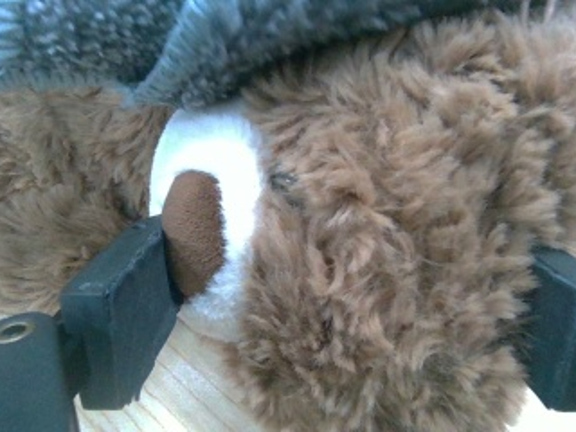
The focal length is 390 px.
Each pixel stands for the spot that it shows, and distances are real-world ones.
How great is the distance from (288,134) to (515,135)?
0.045 meters

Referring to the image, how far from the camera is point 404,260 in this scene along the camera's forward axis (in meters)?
0.077

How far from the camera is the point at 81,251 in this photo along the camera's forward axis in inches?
5.85

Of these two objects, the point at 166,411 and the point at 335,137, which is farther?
the point at 166,411

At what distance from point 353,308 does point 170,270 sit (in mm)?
44

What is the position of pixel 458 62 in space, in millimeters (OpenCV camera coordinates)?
(33, -30, 76)

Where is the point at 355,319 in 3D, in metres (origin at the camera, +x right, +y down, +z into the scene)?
(0.013, 0.021, 0.078)

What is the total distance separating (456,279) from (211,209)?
5.4cm

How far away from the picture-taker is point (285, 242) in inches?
3.24

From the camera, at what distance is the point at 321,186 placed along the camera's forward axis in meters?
0.080

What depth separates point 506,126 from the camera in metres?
0.076

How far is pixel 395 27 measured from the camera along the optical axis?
0.077 metres

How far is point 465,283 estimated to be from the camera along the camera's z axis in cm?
7.7

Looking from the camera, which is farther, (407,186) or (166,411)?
(166,411)

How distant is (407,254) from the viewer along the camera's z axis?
77mm

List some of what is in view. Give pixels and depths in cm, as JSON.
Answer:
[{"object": "shaggy brown plush animal", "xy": [411, 206], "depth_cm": 7.7}]

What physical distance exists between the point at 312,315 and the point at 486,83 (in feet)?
0.187
